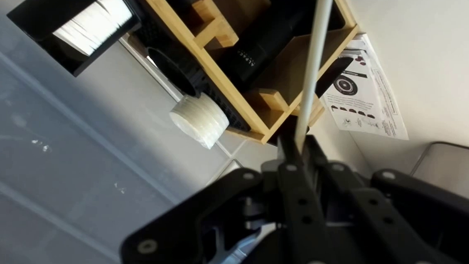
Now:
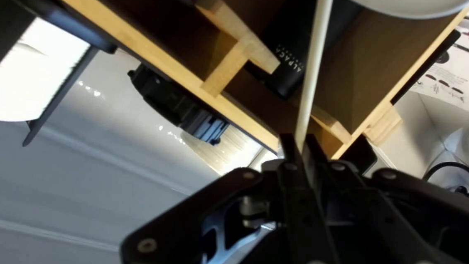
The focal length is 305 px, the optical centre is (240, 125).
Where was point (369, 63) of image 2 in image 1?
[298, 71]
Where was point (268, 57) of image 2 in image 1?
[231, 33]
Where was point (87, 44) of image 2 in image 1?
[130, 14]
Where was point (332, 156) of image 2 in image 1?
[277, 120]
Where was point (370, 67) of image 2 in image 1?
[299, 73]
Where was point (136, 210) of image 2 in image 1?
[119, 203]
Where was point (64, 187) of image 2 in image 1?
[65, 164]
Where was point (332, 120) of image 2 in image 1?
[275, 91]
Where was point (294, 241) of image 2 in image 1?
on the gripper
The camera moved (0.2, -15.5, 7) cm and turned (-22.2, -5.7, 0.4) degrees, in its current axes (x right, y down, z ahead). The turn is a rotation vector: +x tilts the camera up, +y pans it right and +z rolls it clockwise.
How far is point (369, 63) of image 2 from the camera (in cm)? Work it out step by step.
Same point in image 1: (298, 71)
Lens distortion: small
Without the rotation = (298, 71) rotated by (22.2, 5.7, -0.4) degrees = (342, -72)
Parallax in y = -72 - 63 = -135 px
Pixels from centre = -72 - 125 = -197 px
Depth = (focal length * move down - pixels from centre * move ahead) / parallax = (305 * (-15.5) - (-197) * 7) / (-135) = (-4727.5 - (-1379)) / (-135) = -3348.5 / (-135) = 24.8 cm
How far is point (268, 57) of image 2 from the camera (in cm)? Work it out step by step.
Same point in image 1: (231, 33)
Lens distortion: small
Without the rotation = (231, 33) rotated by (22.2, 5.7, -0.4) degrees = (262, -122)
Parallax in y = -122 - 57 = -179 px
Pixels from centre = -122 - 125 = -247 px
Depth = (focal length * move down - pixels from centre * move ahead) / parallax = (305 * (-15.5) - (-247) * 7) / (-179) = (-4727.5 - (-1729)) / (-179) = -2998.5 / (-179) = 16.8 cm
